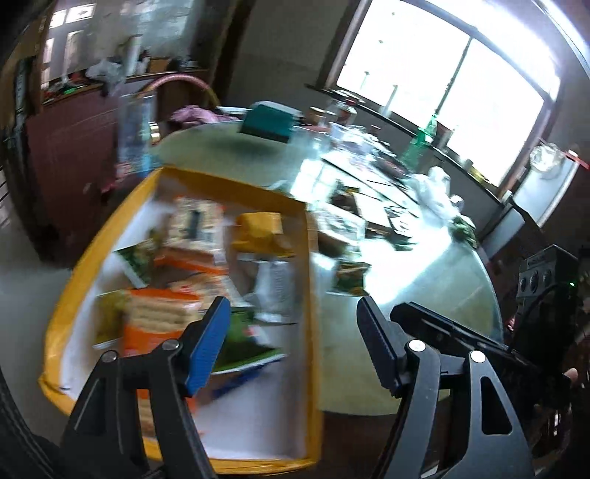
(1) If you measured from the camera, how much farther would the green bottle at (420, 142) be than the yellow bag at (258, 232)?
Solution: 528 millimeters.
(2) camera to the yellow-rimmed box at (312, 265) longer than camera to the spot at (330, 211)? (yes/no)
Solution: No.
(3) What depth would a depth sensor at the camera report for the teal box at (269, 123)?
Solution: 508 millimeters.
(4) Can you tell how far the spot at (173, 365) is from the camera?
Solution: 64 millimeters.
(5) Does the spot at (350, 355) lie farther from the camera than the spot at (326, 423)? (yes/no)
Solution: Yes.
